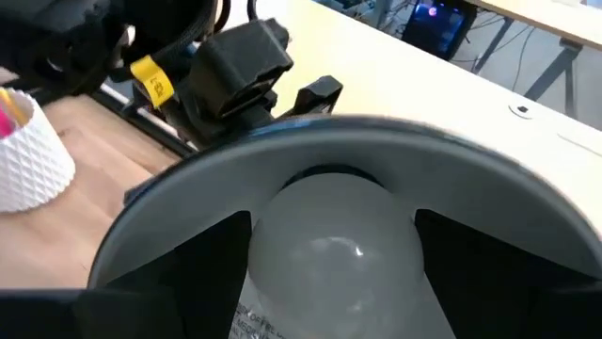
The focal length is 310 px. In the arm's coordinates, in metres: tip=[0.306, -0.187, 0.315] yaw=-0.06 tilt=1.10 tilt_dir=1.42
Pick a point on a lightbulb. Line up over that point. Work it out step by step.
Lightbulb: at (329, 254)
Going straight down, the gripper lands: below the image
Offset right in the image ≈ -0.005 m
Offset up in the image ≈ -0.017 m (measured parallel to the ground, though from here the point appears above the landing spot)
Image right, in the arm's axes = (cos(yaw), sin(yaw)) = (cos(-0.06), sin(-0.06)) = (0.998, -0.060)
Image up, in the arm's axes = (-sin(yaw), cos(yaw)) = (0.060, 0.998)
Move = offset right × image right + offset up × image up = -0.005 × (0.998, -0.060) + (-0.017) × (0.060, 0.998) = (-0.006, -0.017) m
New position = tip + move = (0.306, -0.187) + (-0.006, -0.017) = (0.300, -0.204) m
Length of the move = √((-0.006)² + (-0.017)²) = 0.018 m
Lined up before the move (within 0.02 m)? 0.018 < 0.02, so yes
